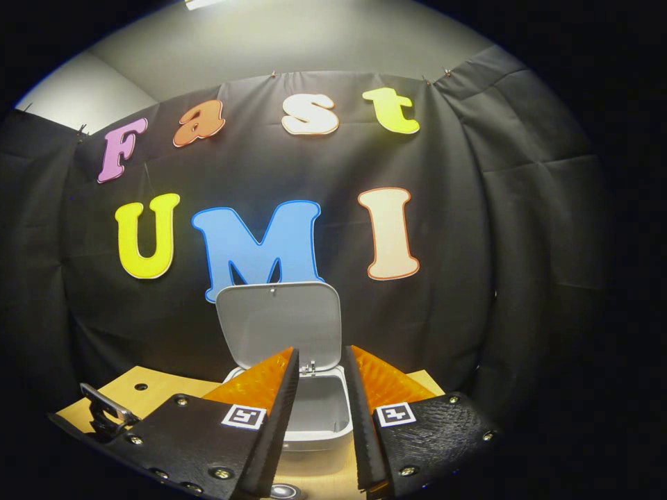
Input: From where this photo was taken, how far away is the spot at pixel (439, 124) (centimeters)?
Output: 63.0 cm
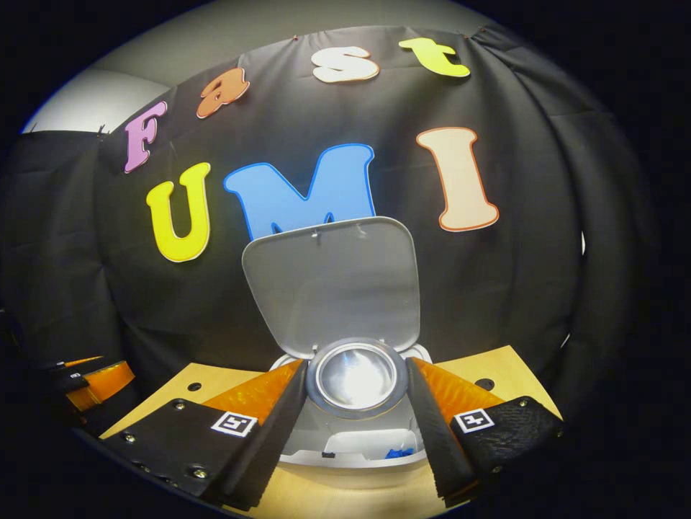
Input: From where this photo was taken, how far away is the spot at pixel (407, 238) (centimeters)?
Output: 22.0 cm
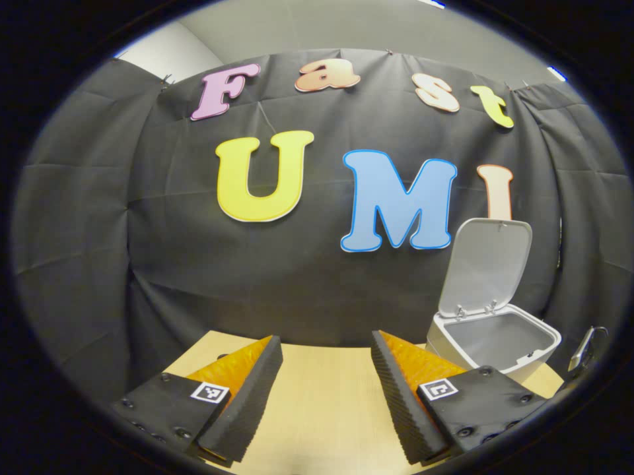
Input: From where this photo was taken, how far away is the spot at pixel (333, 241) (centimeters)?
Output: 60.9 cm
